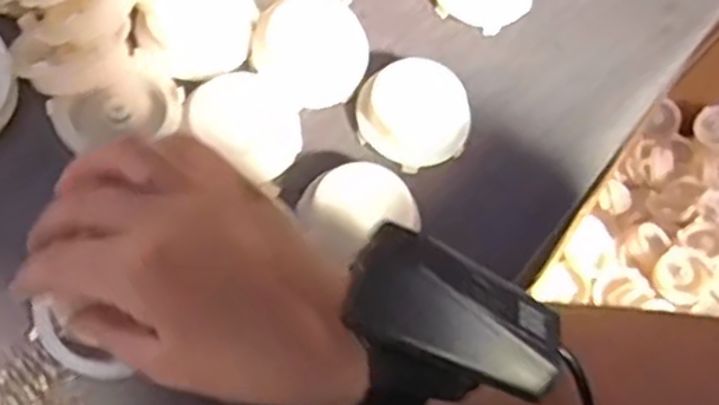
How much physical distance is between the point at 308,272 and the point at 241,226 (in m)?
0.028

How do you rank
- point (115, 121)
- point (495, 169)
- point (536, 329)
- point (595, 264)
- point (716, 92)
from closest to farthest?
point (536, 329) → point (115, 121) → point (495, 169) → point (595, 264) → point (716, 92)

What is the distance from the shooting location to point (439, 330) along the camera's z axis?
0.838ft

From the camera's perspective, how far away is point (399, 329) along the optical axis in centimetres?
25.6

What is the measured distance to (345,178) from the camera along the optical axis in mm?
377

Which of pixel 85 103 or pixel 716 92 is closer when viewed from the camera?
pixel 85 103

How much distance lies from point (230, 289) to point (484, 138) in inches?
7.64

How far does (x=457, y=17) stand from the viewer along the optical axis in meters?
0.449

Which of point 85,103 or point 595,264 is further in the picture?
point 595,264

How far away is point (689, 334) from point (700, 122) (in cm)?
80.8

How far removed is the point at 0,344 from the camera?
34.2cm

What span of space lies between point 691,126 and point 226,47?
32.07 inches

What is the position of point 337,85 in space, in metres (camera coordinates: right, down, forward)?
(-0.011, -0.056, 0.419)

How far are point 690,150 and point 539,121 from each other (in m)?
0.701

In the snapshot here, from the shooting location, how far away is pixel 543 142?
43.6cm

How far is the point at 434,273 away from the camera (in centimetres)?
25.0

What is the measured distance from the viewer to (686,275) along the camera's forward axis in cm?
87.0

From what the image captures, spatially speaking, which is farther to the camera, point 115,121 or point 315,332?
point 115,121

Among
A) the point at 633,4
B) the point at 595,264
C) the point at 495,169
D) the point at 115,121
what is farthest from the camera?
the point at 595,264

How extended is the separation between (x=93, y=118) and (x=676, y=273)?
662 mm

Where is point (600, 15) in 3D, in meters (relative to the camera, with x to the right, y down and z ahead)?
(0.128, -0.099, 0.466)

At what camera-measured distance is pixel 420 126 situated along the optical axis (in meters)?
0.408

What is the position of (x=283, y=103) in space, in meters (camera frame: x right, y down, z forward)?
(-0.035, -0.046, 0.402)
